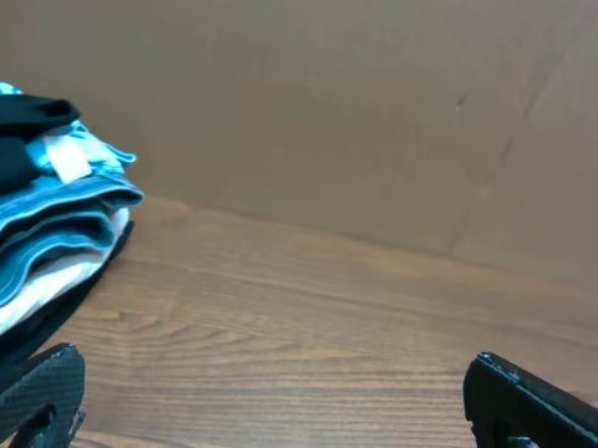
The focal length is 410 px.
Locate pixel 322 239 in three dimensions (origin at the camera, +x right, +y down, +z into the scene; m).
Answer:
(0.035, 0.024, 0.626)

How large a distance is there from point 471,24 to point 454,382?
16.61 inches

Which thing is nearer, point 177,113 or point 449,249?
point 177,113

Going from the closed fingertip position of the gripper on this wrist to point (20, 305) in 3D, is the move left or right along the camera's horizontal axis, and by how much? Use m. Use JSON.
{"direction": "left", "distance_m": 0.195}

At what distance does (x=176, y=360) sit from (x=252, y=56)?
369 mm

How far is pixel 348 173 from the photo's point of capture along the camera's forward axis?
601 millimetres

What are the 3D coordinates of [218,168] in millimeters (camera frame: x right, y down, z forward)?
(-117, -81, 584)

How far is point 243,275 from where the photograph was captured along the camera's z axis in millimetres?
496

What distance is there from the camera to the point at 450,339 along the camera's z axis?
501 millimetres

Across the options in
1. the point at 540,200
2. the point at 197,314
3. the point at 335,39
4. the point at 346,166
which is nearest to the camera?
the point at 197,314

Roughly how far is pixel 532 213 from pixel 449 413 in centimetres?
39.8

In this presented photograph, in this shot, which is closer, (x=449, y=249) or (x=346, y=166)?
(x=346, y=166)

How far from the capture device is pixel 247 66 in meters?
0.512

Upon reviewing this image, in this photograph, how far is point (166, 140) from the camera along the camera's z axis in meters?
0.557

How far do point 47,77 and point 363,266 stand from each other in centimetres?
49.4

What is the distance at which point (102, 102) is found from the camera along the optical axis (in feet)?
1.718

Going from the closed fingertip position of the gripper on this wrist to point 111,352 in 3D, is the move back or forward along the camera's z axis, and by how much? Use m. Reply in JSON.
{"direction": "forward", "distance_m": 0.251}

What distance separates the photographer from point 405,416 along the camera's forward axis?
1.243ft

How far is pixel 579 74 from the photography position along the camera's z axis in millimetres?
546

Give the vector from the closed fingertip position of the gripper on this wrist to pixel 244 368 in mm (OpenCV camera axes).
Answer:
(-45, 101, 279)

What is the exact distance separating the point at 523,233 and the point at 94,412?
659 millimetres

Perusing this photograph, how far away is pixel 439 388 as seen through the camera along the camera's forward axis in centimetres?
42.2

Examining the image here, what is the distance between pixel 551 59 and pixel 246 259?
1.543 feet

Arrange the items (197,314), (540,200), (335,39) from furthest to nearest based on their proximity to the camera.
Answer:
(540,200) → (335,39) → (197,314)

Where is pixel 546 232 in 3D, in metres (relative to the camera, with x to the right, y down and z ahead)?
(0.403, 0.013, 0.678)

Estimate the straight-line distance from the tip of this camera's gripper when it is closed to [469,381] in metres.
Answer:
0.046

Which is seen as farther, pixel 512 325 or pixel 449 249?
pixel 449 249
